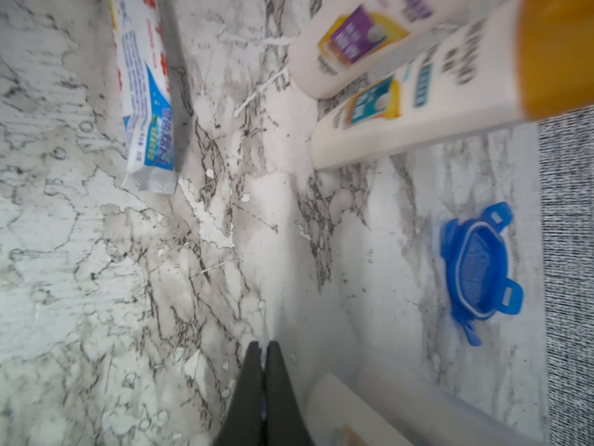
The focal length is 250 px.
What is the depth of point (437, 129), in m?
0.094
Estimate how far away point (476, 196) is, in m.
0.241
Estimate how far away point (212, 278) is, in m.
0.135
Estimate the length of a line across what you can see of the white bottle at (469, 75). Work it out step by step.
Real size ≈ 3.5 cm
Edge pixels: (458, 29), (482, 129)
Size in the image = √((482 - 458)² + (129 - 29)²) = 103 px
